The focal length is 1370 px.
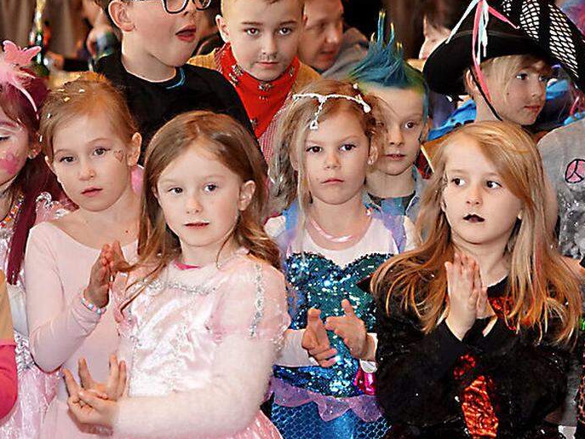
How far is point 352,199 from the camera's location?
394cm

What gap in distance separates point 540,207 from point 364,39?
2947 millimetres

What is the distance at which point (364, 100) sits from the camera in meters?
4.03

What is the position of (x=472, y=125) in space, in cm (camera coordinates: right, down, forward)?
(46, -24, 352)

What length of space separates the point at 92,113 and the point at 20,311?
594 mm

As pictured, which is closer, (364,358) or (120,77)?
(364,358)

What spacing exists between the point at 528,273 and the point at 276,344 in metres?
0.65

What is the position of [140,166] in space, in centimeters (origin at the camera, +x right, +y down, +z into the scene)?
(-47, -16, 425)

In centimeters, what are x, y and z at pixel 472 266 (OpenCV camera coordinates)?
(42, 11, 318)

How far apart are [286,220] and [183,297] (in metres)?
0.66

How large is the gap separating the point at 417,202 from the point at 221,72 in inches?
40.5

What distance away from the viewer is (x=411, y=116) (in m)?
4.31

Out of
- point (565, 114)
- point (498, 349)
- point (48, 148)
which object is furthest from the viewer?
point (565, 114)

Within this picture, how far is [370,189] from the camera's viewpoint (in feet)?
14.1

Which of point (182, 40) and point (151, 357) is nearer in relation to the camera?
point (151, 357)

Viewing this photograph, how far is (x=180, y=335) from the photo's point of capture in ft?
11.1

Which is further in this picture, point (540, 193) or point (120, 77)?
point (120, 77)

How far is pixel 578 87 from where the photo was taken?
12.6 ft

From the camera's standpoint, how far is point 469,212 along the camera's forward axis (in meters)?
3.39

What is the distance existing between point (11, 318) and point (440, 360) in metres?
1.15

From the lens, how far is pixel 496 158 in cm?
342

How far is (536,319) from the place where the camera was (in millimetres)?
3340

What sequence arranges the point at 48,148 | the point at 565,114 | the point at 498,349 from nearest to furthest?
the point at 498,349 → the point at 48,148 → the point at 565,114
